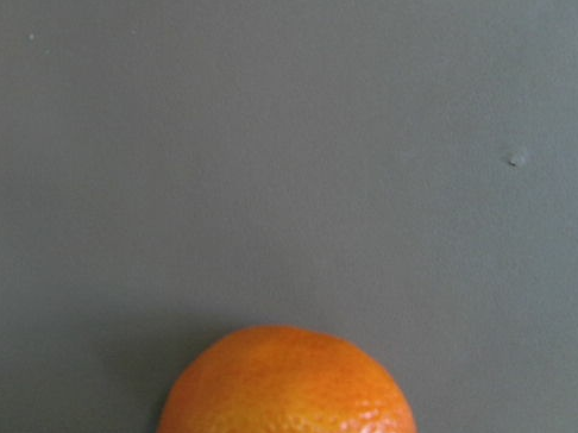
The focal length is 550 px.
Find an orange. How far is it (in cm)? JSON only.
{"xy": [287, 382], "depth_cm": 13.4}
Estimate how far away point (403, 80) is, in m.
0.18
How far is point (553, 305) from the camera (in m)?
0.18
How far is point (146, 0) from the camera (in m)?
0.18
